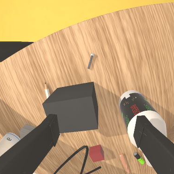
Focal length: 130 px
Q: Along the gripper's pointing direction, how far is the fingertip plane from the bottle at (137, 107)? Reply in plain English.
A: 1.8 inches in the pointing direction.
Q: How far should the end effector advance along its axis to be level with the battery? Reply in plain English.
A: 3.9 inches in the pointing direction.
Q: Left of the end effector or right of it, where's the block at (74, 107)? Reply in plain English.
A: Left, I think.
Q: How much reach is still needed along the approach axis to get level with the block at (74, 107)? Reply in plain English.
A: The block at (74, 107) is 1.6 inches ahead.
Q: How far forward, along the gripper's axis, is the cube at (96, 153) from the tips of the jaws? Reply in plain English.
A: 3.4 inches from the fingertips.
Q: How far forward until the jaws are level with the bolt? Reply in plain English.
A: Something like 4.1 inches.
Q: In gripper-forward terms, how far away is the drill bit from the tips? Reply in plain English.
A: Around 4.0 inches to go.
Q: sideways offset the drill bit vs gripper
Reply in plain English.
A: 2.5 inches right, more or less.
